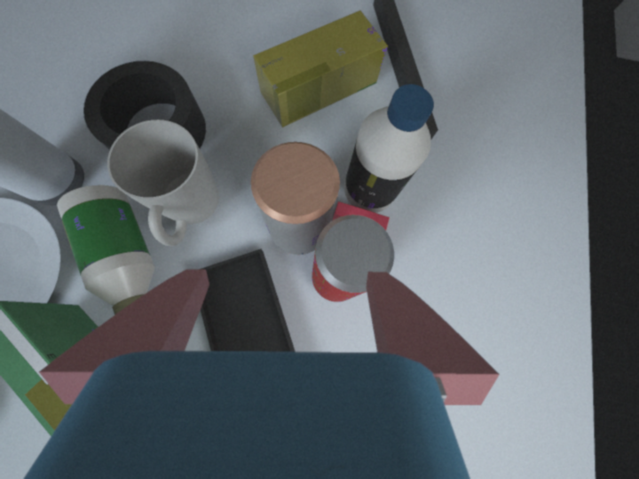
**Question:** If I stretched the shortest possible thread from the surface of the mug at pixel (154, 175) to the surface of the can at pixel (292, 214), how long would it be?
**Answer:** 5.4 centimeters.

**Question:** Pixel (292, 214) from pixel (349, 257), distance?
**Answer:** 5.2 centimeters.

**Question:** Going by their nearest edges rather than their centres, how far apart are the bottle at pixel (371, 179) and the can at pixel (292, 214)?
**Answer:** 3.1 centimeters.

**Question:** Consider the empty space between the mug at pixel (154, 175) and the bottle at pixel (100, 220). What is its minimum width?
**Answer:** 2.1 centimeters.

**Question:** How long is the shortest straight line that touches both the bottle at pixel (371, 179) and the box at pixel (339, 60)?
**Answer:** 8.7 centimeters.

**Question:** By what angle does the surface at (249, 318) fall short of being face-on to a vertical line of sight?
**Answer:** 0 deg.

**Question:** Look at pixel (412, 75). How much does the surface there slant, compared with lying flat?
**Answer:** 0 deg.

